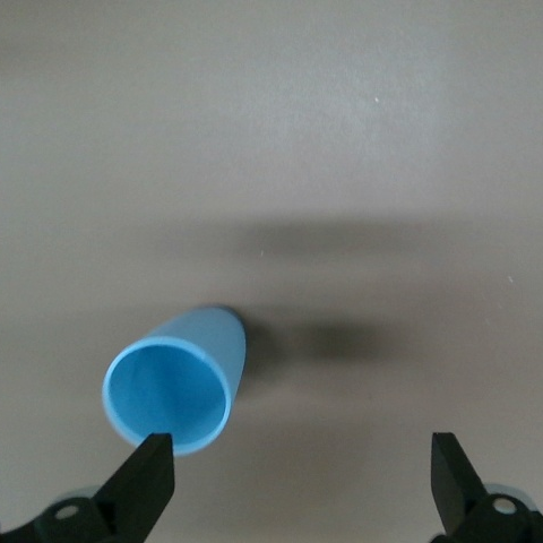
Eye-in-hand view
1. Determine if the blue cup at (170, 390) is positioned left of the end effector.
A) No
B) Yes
B
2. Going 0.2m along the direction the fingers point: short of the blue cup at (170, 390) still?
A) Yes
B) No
B
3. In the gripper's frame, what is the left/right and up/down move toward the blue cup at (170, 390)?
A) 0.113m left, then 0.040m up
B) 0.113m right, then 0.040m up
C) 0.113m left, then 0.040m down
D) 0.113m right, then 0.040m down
C
